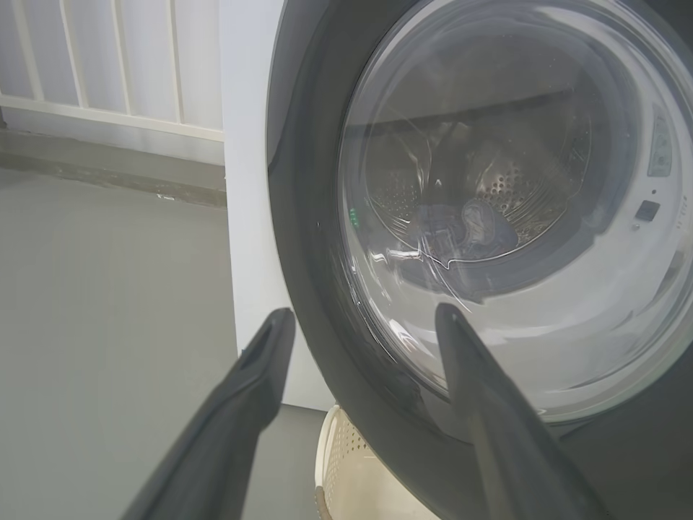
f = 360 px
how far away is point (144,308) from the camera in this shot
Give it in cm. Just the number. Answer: 79.3
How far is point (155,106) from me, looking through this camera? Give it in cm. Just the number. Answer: 103.6
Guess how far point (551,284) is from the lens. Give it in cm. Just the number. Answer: 42.4
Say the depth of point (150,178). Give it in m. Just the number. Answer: 1.090
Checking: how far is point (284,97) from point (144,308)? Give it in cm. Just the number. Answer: 66.9
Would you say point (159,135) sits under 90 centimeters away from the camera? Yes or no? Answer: no
